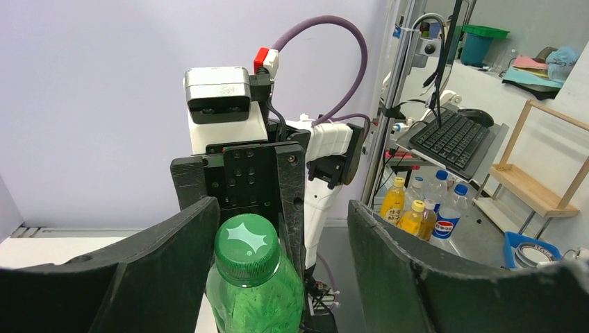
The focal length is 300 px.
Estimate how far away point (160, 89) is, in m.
0.745
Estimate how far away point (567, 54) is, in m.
2.117
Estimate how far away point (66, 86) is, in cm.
71.5
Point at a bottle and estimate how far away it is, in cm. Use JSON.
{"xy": [254, 284], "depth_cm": 14.0}
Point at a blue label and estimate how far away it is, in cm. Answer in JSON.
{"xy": [446, 223], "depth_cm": 85.4}
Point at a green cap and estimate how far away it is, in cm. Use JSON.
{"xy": [246, 239], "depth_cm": 13.5}
